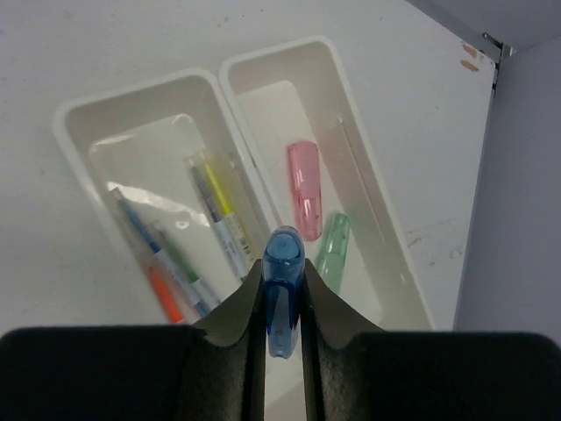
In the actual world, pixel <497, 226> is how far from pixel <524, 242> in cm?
Close to 3.8 cm.
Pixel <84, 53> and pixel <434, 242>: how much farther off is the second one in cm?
That's about 14.5 cm.
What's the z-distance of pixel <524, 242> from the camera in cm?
39.5 cm or so.
